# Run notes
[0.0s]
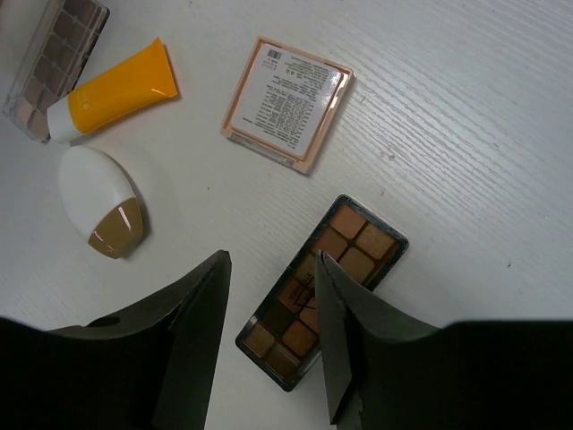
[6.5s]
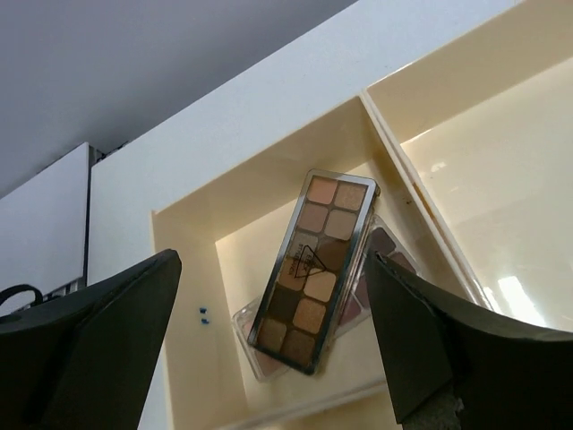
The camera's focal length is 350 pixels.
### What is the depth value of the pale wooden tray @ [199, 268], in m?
0.27 meters

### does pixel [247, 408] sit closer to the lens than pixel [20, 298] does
yes

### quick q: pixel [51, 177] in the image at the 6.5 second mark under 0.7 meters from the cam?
yes

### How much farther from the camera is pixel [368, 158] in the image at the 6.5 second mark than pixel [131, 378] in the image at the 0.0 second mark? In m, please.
0.21 meters

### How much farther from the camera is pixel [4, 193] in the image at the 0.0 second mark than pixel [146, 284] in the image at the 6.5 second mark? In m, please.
0.22 meters

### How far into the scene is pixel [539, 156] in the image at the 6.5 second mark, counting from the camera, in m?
0.22 meters

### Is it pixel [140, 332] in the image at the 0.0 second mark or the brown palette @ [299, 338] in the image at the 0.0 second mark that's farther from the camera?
the brown palette @ [299, 338] in the image at the 0.0 second mark

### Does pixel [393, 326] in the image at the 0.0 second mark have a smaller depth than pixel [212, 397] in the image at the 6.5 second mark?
yes

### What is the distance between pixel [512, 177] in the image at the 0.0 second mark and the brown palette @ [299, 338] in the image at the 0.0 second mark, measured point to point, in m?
0.16 meters

